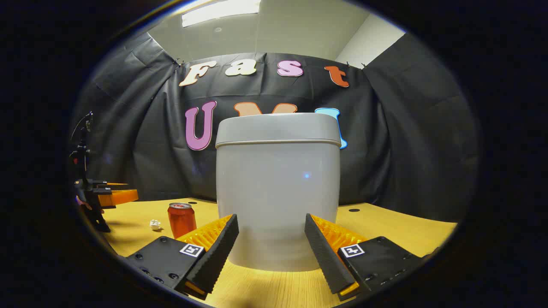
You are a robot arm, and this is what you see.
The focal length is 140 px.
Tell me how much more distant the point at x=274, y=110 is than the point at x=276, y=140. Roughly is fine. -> 530 millimeters.
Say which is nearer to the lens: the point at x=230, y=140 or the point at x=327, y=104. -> The point at x=230, y=140.
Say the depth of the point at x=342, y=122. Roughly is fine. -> 716 millimeters.
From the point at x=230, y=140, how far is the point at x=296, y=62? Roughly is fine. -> 1033 millimeters.
